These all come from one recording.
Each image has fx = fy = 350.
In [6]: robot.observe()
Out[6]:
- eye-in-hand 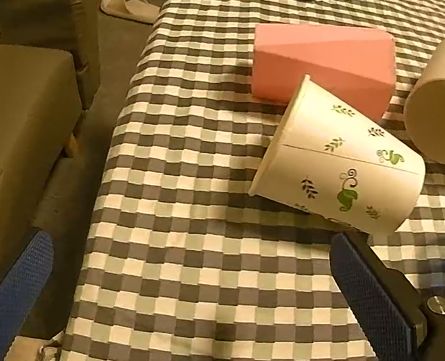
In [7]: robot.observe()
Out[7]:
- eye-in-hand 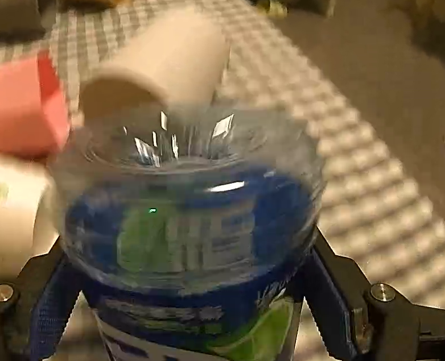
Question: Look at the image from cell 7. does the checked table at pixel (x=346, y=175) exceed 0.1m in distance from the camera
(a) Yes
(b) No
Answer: (a)

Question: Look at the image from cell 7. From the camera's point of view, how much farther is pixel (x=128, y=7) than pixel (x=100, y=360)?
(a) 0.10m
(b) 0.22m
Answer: (b)

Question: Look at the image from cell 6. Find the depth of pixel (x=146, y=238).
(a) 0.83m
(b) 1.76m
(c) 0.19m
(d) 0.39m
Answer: (c)

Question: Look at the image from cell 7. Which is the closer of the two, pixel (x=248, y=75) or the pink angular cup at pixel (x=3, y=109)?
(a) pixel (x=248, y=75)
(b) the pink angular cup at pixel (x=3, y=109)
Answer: (b)

